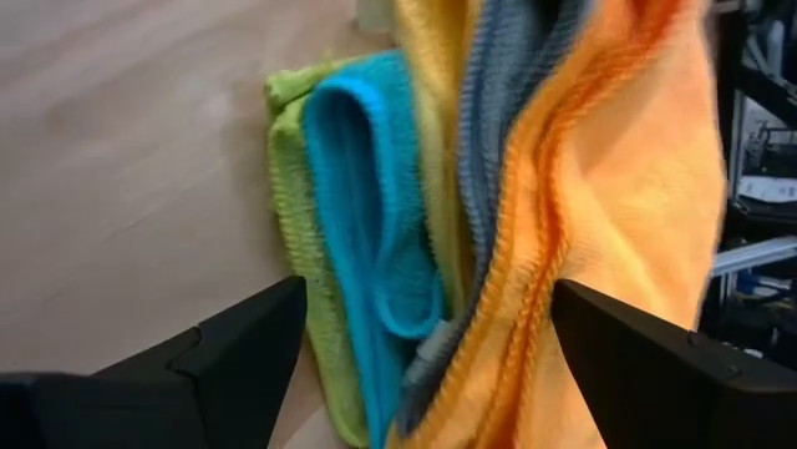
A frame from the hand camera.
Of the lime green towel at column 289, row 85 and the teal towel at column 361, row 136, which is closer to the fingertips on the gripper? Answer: The teal towel.
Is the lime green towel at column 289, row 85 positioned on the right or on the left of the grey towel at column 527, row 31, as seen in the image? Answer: Left.
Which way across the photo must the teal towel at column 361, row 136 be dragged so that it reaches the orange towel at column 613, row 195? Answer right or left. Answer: Right.
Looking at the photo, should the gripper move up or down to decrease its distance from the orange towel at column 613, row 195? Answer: Up.
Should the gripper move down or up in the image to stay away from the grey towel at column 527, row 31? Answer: Down.
